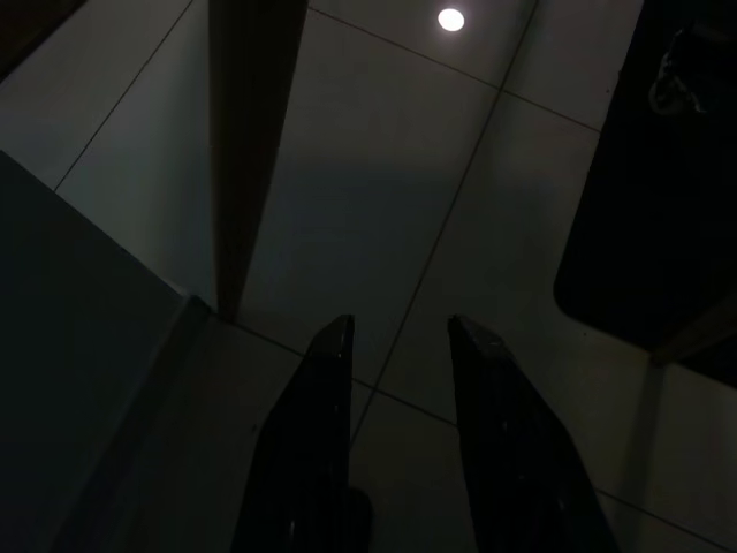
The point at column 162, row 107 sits 78.9cm from the camera.
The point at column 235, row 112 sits 27.7cm from the camera.
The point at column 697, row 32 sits 76.9cm from the camera.
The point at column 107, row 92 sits 79.2cm from the camera.
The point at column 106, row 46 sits 81.5cm from the camera.
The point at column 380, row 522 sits 62.0cm from the camera.
